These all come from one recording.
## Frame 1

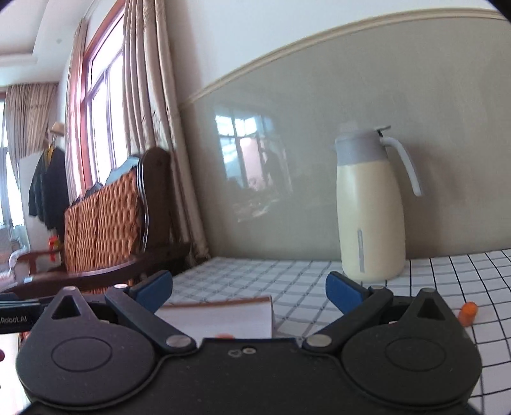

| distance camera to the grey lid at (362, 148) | 14.3 inches. |
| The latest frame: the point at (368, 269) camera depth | 14.9 inches. |
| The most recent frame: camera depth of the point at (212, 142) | 28.8 inches. |
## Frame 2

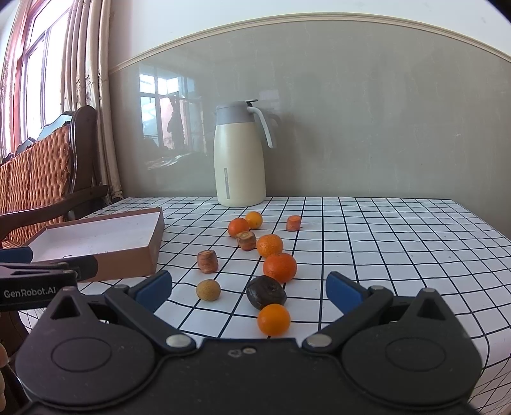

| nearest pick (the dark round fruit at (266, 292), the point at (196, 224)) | The dark round fruit at (266, 292). |
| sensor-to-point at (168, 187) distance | 32.4 inches. |
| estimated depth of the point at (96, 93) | 28.4 inches. |
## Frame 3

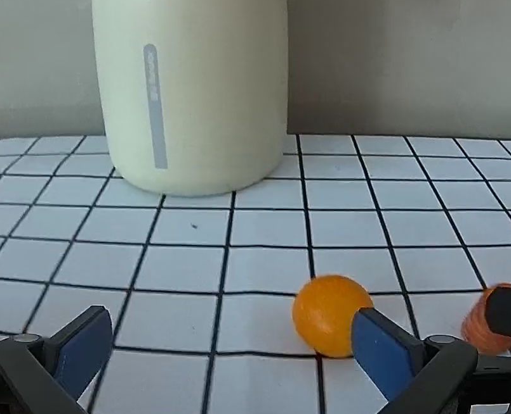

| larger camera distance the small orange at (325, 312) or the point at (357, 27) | The point at (357, 27). |
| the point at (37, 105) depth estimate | 17.0 inches. |
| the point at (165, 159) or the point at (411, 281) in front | The point at (411, 281). |
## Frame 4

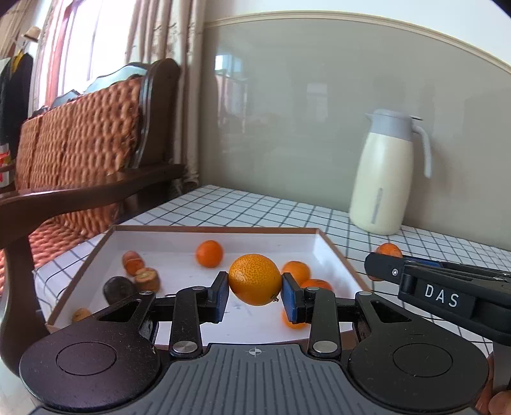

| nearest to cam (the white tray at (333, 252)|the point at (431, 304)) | The point at (431, 304). |
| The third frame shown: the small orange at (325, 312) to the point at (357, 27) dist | 11.4 inches. |
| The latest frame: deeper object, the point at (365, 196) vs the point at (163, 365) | The point at (365, 196). |
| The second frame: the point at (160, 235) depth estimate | 17.7 inches. |
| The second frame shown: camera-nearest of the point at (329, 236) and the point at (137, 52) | The point at (329, 236). |
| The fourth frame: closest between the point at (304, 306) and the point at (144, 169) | The point at (304, 306). |
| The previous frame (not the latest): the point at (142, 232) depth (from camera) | 11.0 inches. |
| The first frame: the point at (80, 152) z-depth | 64.7 inches. |
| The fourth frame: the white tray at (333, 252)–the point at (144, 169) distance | 19.9 inches. |
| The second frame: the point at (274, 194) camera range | 28.4 inches. |
